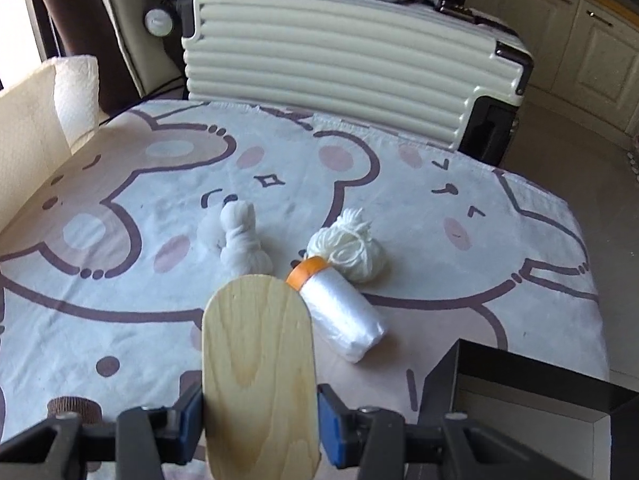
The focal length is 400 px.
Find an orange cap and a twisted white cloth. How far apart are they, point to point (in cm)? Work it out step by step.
Orange cap: at (313, 264), depth: about 31.5 cm
Twisted white cloth: at (348, 245), depth: about 33.1 cm
Offset in the image plane: about 3.8 cm
Depth offset = 33.1 - 31.5 = 1.6 cm
Straight-line distance = sqrt(offset in the image plane^2 + depth offset^2) = sqrt(3.8^2 + 1.6^2) = 4.1 cm
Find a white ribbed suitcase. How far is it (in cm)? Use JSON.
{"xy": [436, 70], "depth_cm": 40.5}
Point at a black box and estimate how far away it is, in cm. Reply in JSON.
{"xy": [578, 420], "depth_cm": 25.9}
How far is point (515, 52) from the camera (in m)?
0.342
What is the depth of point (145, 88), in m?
0.571
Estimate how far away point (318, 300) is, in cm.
30.5
